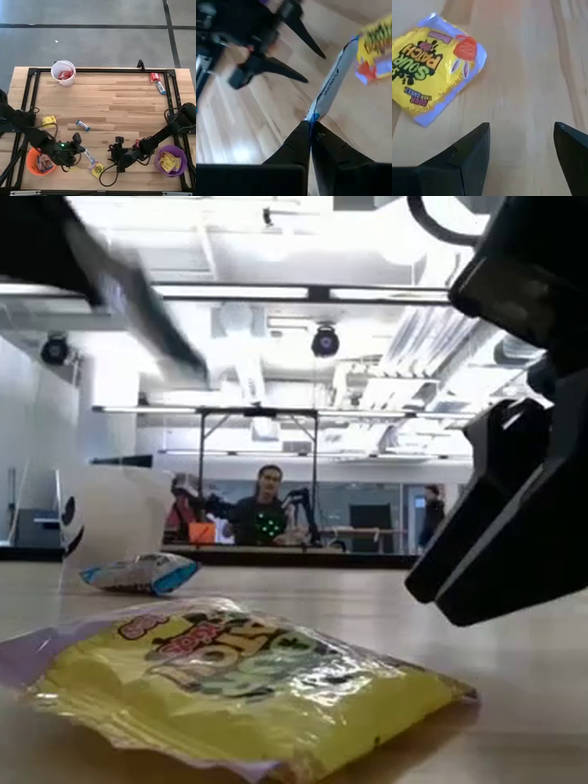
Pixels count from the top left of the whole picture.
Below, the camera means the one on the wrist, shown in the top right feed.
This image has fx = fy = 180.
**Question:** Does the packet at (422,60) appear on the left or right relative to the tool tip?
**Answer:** left

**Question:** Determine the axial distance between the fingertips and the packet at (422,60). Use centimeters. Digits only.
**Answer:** 3.5

